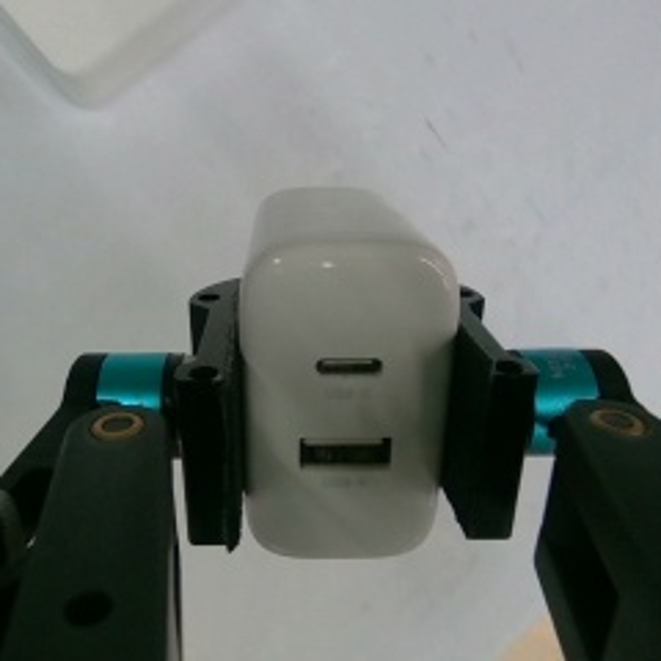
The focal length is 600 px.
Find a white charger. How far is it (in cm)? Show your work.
Position in the image: (348, 285)
Endpoints: (246, 371), (450, 371)
Span in the image = 450 - 246 = 204 px
Actual span ≈ 3.1 cm
Distance = focal length * actual span / span in the image = 600 * 3.1 / 204 = 9.1 cm
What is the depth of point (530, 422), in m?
0.083
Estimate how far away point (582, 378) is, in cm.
8.8
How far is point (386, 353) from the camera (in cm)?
9.0
